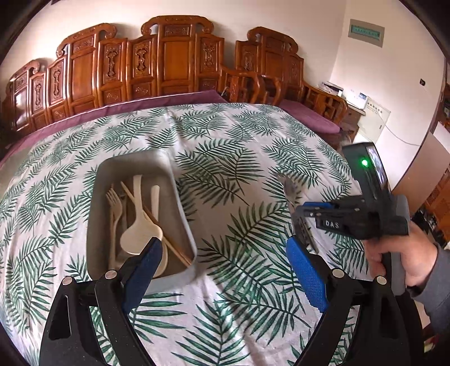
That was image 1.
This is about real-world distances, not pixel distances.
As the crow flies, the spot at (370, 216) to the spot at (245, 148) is 31.0 cm.
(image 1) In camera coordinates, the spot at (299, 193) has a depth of 31.4 cm.
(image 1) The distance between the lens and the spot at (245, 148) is 39.7 cm.
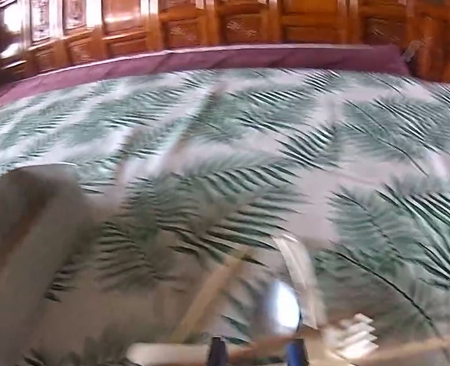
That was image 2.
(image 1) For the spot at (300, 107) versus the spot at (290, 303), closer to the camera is the spot at (290, 303).
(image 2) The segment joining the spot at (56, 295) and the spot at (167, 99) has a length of 36.4 cm.
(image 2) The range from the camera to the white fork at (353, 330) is 18.7 cm.
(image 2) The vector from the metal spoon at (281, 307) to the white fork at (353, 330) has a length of 4.9 cm.
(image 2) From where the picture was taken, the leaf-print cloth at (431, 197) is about 29.9 cm away.
